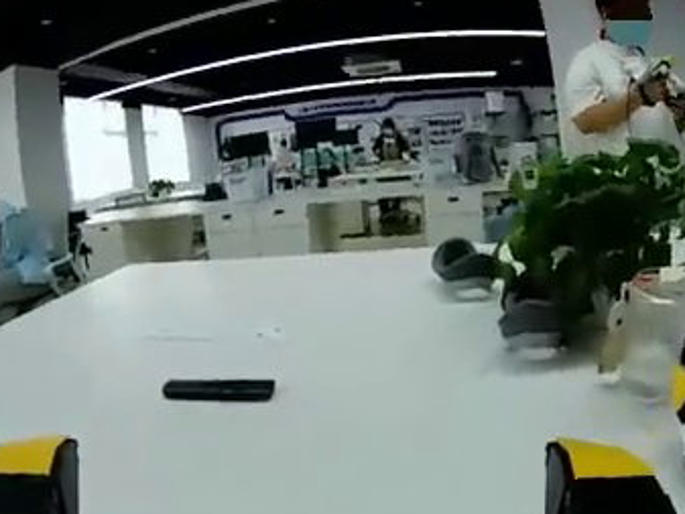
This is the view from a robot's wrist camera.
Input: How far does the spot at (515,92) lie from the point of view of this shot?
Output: 526.4 cm
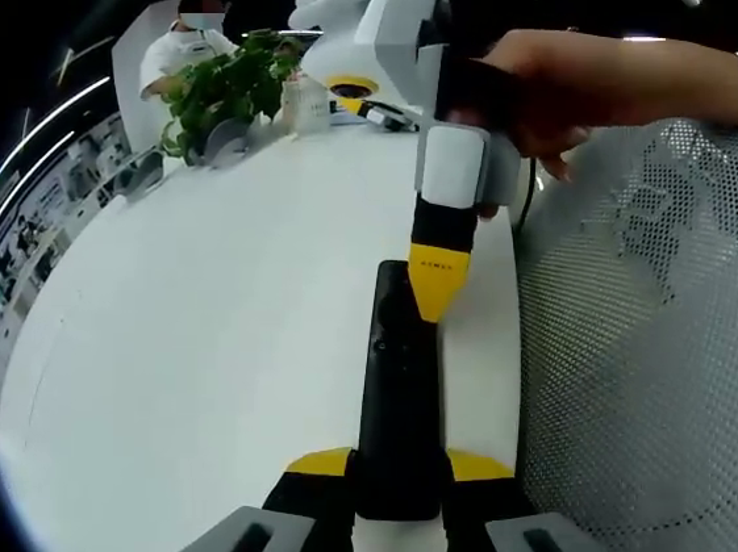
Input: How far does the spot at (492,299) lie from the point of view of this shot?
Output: 17.2 cm
